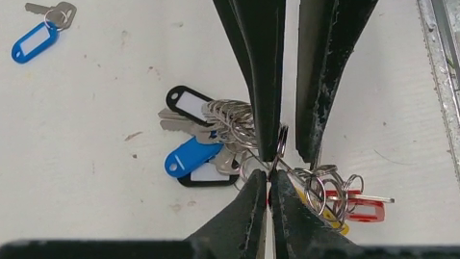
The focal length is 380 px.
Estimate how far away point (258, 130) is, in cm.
12.5
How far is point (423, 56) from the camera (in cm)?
27.2
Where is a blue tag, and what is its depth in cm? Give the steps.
Pixel: (43, 36)
Edge pixels: (12, 58), (56, 26)
Span in pixels = sqrt((56 - 12)^2 + (58 - 26)^2) = 54 px
Real span ≈ 4.9 cm
Distance from the camera = focal length * real span / span in pixels = 380 * 4.9 / 54 = 34.5 cm
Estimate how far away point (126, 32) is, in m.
0.317
